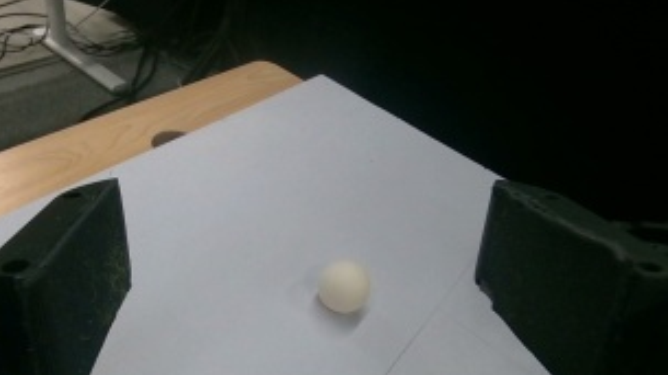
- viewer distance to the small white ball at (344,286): 0.350 metres
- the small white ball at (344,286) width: 0.037 metres
